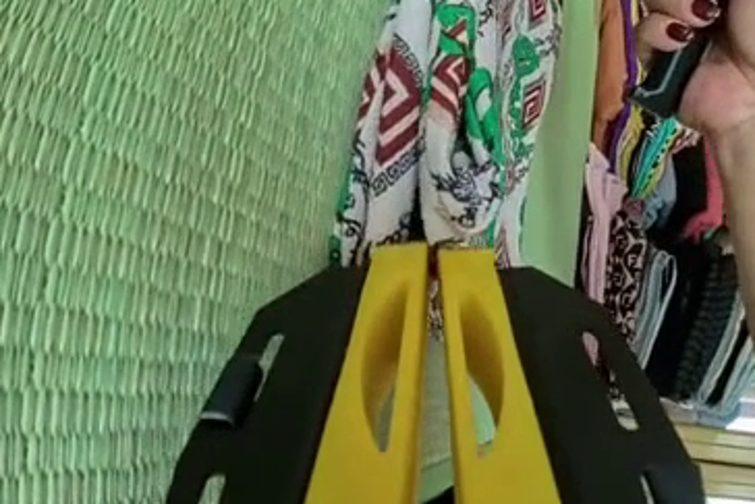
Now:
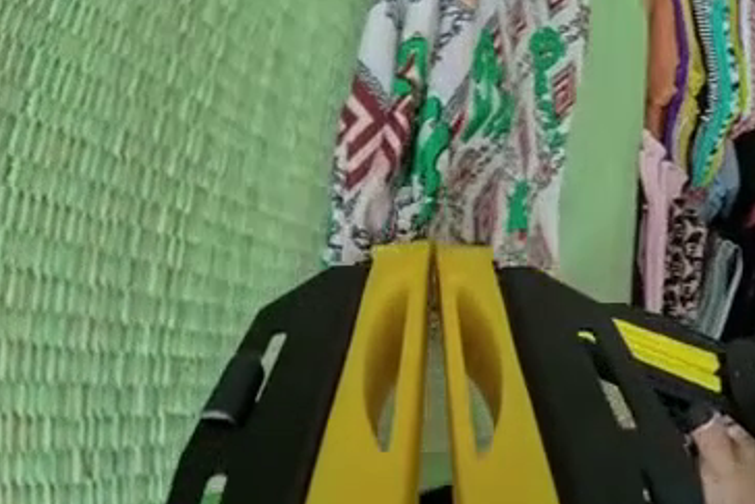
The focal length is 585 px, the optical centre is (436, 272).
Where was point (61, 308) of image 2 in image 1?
[112, 351]
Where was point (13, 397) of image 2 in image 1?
[65, 452]
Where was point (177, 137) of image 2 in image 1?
[221, 162]
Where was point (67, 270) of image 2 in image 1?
[119, 309]
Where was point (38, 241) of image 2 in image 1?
[90, 278]
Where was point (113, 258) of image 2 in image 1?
[161, 293]
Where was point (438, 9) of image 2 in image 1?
moved
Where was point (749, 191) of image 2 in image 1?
[685, 204]
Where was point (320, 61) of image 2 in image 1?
[344, 82]
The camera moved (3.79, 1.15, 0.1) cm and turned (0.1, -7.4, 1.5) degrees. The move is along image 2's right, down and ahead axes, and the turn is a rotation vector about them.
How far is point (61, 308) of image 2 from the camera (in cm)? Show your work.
In image 1: (112, 351)
Lens distortion: too large to triangulate
Depth by eye ~ 13.3 cm
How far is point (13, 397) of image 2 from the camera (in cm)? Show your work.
In image 1: (65, 452)
Lens distortion: too large to triangulate
Depth by eye ~ 12.0 cm
